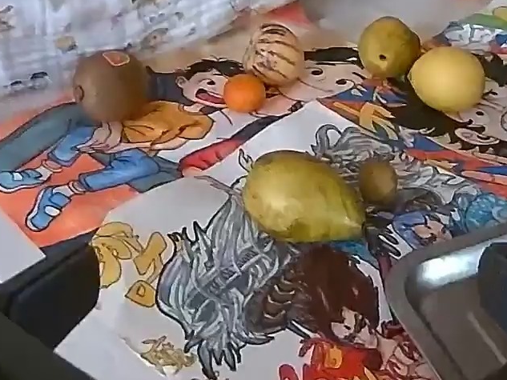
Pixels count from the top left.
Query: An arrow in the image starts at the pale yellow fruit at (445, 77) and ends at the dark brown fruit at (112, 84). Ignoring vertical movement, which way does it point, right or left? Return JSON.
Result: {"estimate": "left"}
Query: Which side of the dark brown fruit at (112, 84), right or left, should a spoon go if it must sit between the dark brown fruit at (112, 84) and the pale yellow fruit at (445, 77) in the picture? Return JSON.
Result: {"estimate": "right"}
